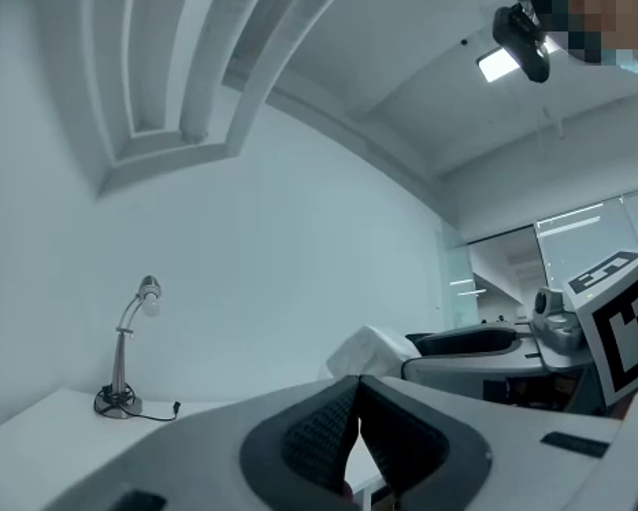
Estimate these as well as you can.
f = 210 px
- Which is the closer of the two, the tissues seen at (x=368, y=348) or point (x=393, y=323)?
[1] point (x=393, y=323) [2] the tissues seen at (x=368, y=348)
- 2
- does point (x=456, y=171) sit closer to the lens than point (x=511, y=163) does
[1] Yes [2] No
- 2
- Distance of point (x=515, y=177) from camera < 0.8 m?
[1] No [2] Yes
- 1
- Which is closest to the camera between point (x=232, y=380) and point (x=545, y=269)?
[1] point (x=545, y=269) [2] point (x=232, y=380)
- 2
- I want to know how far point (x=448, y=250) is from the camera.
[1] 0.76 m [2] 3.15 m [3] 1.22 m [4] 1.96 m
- 4
